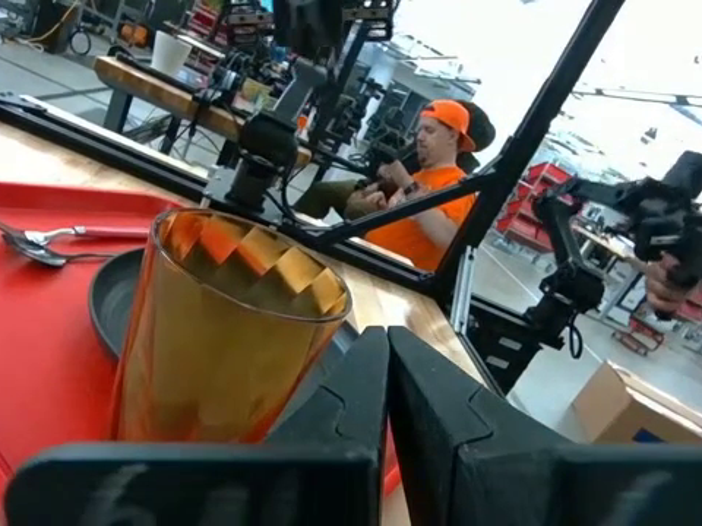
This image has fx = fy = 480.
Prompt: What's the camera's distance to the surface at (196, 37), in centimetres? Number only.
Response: 212.1

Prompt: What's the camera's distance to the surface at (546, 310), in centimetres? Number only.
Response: 91.7

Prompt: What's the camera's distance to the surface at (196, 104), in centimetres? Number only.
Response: 168.3

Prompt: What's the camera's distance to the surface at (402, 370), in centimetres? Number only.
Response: 8.5

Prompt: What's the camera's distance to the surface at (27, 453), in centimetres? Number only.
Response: 25.7

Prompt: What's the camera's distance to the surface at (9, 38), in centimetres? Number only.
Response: 453.7

